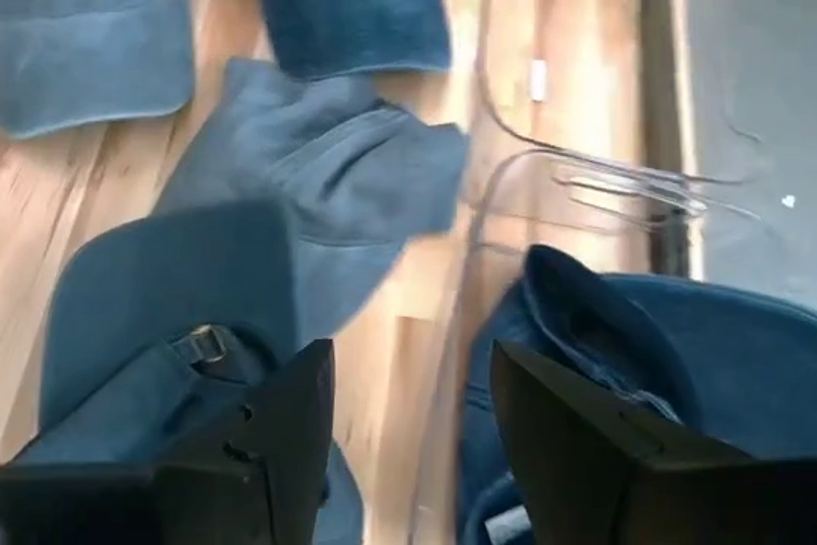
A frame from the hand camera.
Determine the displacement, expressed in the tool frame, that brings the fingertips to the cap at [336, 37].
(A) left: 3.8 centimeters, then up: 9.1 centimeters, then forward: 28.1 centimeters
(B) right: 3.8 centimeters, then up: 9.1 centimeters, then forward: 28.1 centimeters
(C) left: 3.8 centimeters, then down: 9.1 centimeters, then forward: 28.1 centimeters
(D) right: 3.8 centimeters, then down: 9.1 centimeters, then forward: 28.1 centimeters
A
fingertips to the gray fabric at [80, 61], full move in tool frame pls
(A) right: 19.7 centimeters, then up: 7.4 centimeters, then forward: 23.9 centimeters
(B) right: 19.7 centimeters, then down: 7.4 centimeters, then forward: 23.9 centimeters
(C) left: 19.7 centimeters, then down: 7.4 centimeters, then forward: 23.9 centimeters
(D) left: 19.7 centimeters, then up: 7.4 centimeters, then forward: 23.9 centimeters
D
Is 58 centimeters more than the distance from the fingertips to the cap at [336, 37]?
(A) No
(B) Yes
B
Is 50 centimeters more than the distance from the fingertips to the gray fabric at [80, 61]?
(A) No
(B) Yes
B
